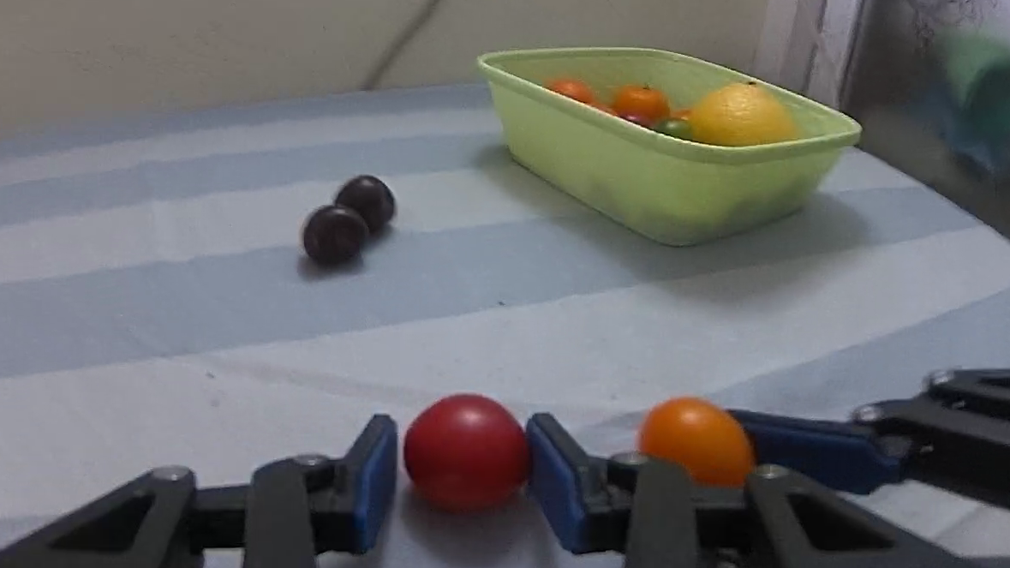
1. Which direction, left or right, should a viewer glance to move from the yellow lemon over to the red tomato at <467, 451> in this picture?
left
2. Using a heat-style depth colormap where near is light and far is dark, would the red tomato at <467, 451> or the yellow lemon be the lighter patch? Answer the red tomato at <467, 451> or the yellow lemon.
the red tomato
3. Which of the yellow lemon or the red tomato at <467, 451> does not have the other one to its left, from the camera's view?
the red tomato
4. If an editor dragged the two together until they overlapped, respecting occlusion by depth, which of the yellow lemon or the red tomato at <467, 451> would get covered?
the yellow lemon
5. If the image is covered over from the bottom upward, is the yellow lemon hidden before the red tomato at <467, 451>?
no
